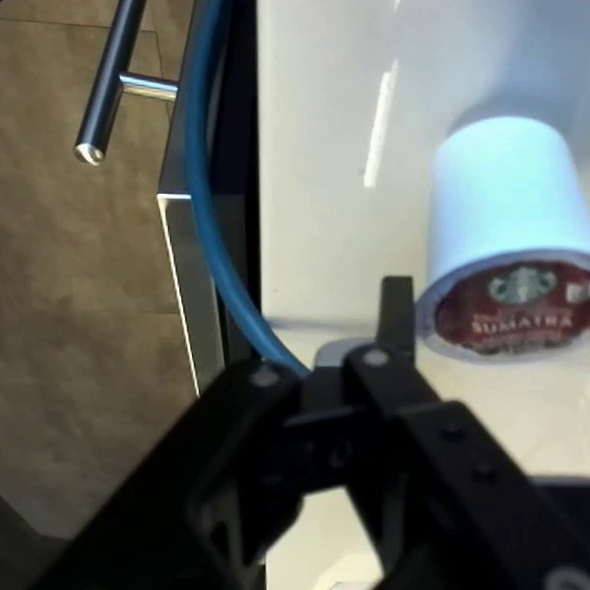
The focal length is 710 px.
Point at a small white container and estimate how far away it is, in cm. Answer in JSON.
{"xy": [527, 292], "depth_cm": 15.5}
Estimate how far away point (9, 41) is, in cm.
119.5
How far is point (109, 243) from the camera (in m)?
1.652
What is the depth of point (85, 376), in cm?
219.8
